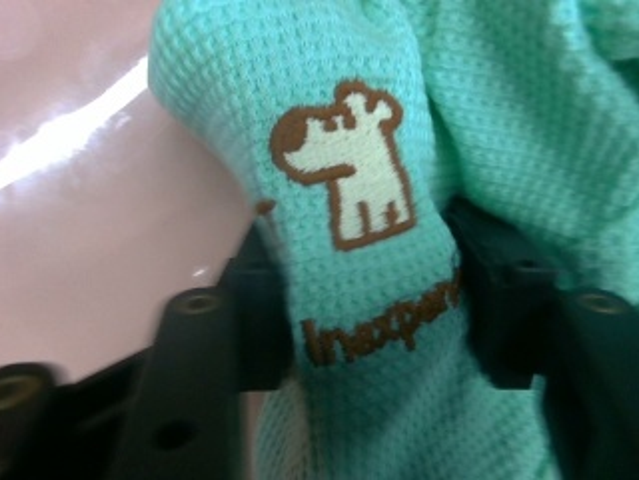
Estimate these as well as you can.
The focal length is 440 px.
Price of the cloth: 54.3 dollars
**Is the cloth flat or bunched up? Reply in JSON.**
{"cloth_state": "bunched up"}

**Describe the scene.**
A dark gripper is closing around a mint-green, waffle-textured cloth. The cloth has a brown-and-white animal emblem and brown stitched lettering. Behind it is a shiny, pale pinkish surface with a bright reflection.

**How far is the stitched brown-and-white dog emblem located at (350, 165) from where the picture was taken, in cm?**
around 7.4 cm

**What's the distance between the mint-green cloth located at (562, 151) and the stitched brown-and-white dog emblem located at (350, 165), in cm?**
around 4.1 cm

**Given the spot at pixel (422, 403) and the spot at pixel (172, 229), return the one farther from the camera.**
the spot at pixel (172, 229)

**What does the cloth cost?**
The cloth costs 54.3 dollars.

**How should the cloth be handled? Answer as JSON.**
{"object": "cloth", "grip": "pinch a bunched fold between the fingers", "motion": "lift slowly", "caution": "avoid snagging the stitching"}

